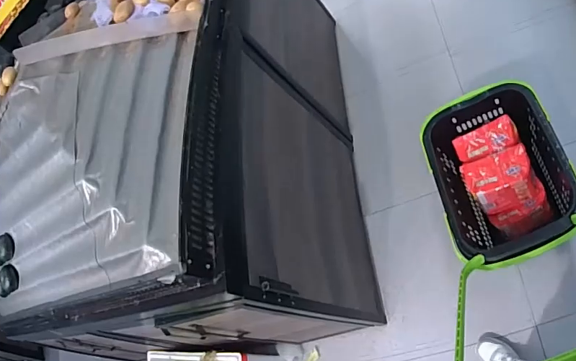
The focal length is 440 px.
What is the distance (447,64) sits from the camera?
1952mm

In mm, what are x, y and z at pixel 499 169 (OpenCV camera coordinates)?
(641, -29, 1238)

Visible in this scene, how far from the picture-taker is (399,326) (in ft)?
5.332

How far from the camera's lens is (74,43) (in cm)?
146.9

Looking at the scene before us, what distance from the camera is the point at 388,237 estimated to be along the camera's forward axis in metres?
1.790

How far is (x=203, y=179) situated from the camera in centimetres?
109.3

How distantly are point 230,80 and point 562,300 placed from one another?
1.347m

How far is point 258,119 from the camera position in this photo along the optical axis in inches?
53.89

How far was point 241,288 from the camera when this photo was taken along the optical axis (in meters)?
1.062

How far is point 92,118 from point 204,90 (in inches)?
15.70

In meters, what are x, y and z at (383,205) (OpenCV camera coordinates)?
(0.392, 0.105, 1.799)

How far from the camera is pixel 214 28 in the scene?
1.338m

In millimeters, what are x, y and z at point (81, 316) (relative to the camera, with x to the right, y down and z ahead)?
(-785, 482, 1428)

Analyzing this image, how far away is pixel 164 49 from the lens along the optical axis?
1353mm
